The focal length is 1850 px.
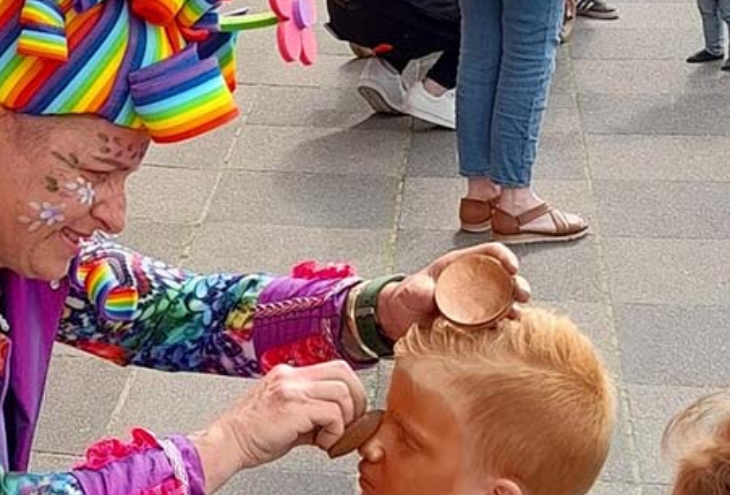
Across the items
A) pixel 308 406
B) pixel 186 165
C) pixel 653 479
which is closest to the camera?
pixel 308 406

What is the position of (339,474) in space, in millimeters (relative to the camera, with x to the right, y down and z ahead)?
(-61, 534, 4339)

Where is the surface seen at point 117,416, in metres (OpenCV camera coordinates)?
(-0.62, 0.42, 4.63)

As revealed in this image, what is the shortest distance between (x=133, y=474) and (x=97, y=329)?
60 centimetres

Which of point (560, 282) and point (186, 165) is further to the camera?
point (186, 165)

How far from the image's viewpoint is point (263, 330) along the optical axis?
2608 mm

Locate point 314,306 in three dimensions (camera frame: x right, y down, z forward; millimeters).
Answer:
(-70, 82, 2576)

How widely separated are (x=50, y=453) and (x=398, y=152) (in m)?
2.90

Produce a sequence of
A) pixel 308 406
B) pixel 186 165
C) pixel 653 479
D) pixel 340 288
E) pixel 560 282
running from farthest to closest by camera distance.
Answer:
1. pixel 186 165
2. pixel 560 282
3. pixel 653 479
4. pixel 340 288
5. pixel 308 406

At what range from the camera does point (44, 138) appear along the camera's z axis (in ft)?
7.06

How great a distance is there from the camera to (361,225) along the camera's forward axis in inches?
243

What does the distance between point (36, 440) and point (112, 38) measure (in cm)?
253

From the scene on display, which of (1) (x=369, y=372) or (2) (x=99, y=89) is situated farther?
(1) (x=369, y=372)

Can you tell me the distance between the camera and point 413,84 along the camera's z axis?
7.38m

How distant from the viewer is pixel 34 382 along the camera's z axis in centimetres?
237

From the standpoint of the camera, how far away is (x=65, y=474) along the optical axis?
203 centimetres

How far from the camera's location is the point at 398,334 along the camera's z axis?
2.47m

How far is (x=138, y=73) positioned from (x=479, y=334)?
525 mm

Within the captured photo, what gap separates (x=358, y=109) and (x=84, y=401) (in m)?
3.15

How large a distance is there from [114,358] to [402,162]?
4.33 meters

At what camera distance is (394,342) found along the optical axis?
2494 mm

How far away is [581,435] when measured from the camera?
2.24 metres
